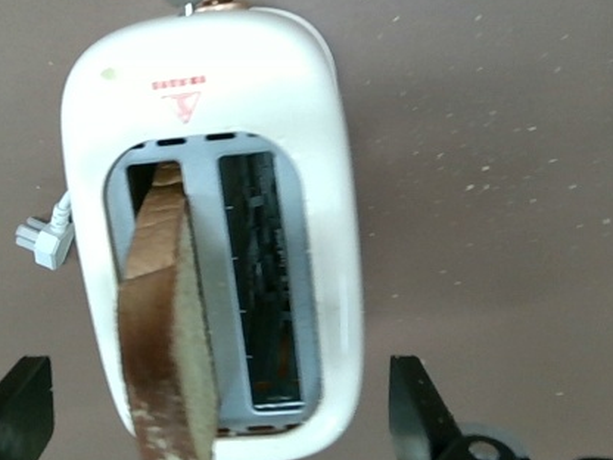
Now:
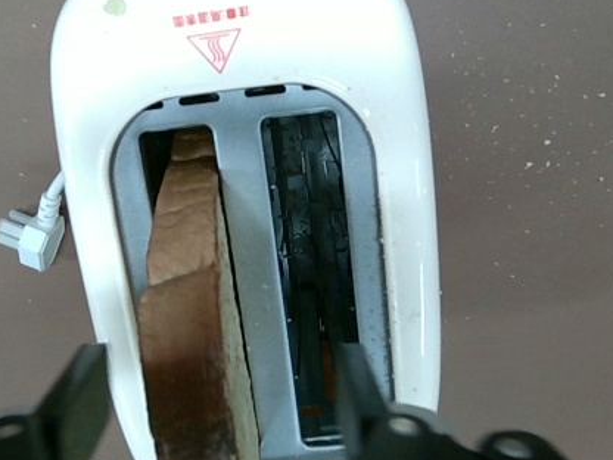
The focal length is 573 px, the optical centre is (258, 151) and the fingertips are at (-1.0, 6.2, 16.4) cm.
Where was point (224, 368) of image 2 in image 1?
[172, 337]
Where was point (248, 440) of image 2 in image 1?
[199, 396]
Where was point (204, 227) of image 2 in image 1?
[167, 239]
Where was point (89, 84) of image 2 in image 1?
[89, 130]
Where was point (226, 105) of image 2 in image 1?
[191, 146]
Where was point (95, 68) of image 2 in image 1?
[93, 118]
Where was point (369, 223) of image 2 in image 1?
[299, 237]
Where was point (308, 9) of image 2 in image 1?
[251, 78]
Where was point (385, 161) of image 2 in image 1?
[310, 191]
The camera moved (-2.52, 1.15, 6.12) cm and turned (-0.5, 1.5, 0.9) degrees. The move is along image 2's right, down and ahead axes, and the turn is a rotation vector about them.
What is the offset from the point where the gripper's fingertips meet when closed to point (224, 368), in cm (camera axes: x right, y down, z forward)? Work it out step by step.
Same point in image 1: (172, 337)
Lens distortion: small
Without the rotation = (172, 337) rotated by (0.5, -1.5, -0.9) degrees = (160, 334)
Parallax in x = 160 - 224 = -64 px
Pixels from centre = 160 - 258 = -98 px
Depth = (focal length · move right - pixels from centre · move ahead) / parallax = (573 · (-2.52) - (-98) · 6.12) / (-64) = (-1443.96 - (-599.76)) / (-64) = -844.2 / (-64) = 13.2 cm
Right of the camera = (x - centre x) · depth / focal length = (224 - 258) · 13.2 / 573 = -0.8 cm
Down from the camera = (y - centre y) · depth / focal length = (368 - 151) · 13.2 / 573 = 5.0 cm
From the fingertips = (right, down, depth) - fingertips = (-0.8, 5.0, 13.2) - (-1.0, 6.2, 16.4) = (0.2, -1.2, -3.2) cm
Between the fingers? maybe
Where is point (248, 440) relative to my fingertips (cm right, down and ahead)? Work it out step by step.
Same point in image 1: (199, 396)
Lens distortion: small
Without the rotation = (199, 396) rotated by (0.5, -1.5, -0.9) degrees = (188, 392)
Parallax in x = 188 - 248 = -60 px
Pixels from centre = 188 - 258 = -70 px
Depth = (focal length · move right - pixels from centre · move ahead) / parallax = (573 · (-2.52) - (-70) · 6.12) / (-60) = (-1443.96 - (-428.4)) / (-60) = -1015.56 / (-60) = 16.9 cm
Right of the camera = (x - centre x) · depth / focal length = (248 - 258) · 16.9 / 573 = -0.3 cm
Down from the camera = (y - centre y) · depth / focal length = (440 - 151) · 16.9 / 573 = 8.5 cm
From the fingertips = (right, down, depth) - fingertips = (-0.3, 8.5, 16.9) - (-1.0, 6.2, 16.4) = (0.7, 2.3, 0.5) cm
Between the fingers? no
